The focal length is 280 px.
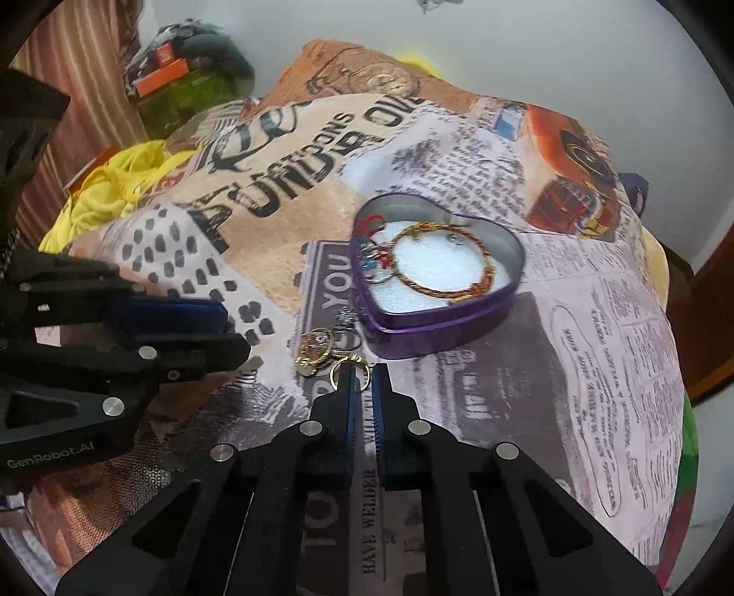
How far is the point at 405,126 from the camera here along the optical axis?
23.5 centimetres

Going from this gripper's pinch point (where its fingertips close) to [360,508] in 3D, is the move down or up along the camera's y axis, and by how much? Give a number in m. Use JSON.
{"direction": "down", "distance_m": 0.043}

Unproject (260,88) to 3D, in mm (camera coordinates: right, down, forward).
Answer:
(-561, -1233, 1211)

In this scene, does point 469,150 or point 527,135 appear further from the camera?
point 527,135

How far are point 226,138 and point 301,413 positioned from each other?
0.300m

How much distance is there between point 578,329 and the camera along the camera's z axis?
13.5 cm

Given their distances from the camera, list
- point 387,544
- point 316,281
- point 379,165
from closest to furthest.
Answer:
point 387,544, point 316,281, point 379,165

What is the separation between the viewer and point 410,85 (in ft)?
1.297

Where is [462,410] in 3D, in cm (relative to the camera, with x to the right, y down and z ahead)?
(4.6, 4.8, 11.3)

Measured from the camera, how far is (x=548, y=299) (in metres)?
0.152

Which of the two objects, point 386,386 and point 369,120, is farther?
point 369,120

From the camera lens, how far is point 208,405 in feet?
0.358

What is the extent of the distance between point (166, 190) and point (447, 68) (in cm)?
125.9

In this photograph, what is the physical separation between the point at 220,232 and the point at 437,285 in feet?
0.437

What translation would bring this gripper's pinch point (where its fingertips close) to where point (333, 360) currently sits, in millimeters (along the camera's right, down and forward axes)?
(-13, -9, 6)

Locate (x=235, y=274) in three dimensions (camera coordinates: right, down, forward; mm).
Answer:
(-72, -17, 157)

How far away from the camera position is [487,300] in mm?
121

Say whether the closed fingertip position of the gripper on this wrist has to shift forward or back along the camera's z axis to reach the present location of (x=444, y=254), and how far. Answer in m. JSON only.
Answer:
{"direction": "forward", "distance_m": 0.026}

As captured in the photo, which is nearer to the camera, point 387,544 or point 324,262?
point 387,544

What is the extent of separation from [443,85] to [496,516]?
797mm

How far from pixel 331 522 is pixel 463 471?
0.205ft

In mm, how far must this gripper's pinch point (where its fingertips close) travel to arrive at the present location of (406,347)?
27

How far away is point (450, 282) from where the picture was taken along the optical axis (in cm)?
14.1

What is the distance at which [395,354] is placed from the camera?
0.438 ft

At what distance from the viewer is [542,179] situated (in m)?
0.213

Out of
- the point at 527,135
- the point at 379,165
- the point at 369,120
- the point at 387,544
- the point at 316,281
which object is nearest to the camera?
the point at 387,544

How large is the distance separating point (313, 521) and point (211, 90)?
5.764 feet
